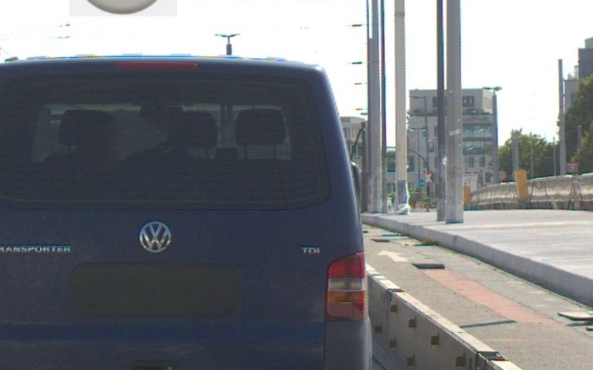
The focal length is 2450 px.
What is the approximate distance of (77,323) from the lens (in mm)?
9810

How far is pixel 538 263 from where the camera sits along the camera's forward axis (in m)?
33.6

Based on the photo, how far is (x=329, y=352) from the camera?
389 inches

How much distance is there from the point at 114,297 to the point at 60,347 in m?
0.31

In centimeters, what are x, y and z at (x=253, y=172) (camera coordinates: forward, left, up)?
(1000, 18, 5)

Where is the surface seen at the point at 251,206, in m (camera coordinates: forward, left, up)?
(9.87, 0.18, -0.09)

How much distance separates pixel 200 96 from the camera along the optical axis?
32.7ft

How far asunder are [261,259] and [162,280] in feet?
1.33

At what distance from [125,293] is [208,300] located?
33 cm

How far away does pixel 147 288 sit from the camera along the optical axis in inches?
388

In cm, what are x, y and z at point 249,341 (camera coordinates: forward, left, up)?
(984, 19, -62)

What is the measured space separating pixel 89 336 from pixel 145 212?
1.78 ft

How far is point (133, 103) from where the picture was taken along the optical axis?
9877mm

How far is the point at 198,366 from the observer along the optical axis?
981cm

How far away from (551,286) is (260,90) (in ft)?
67.4

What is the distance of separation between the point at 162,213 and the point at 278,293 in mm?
564

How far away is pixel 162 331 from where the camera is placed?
9791 mm

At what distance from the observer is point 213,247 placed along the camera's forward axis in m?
9.84
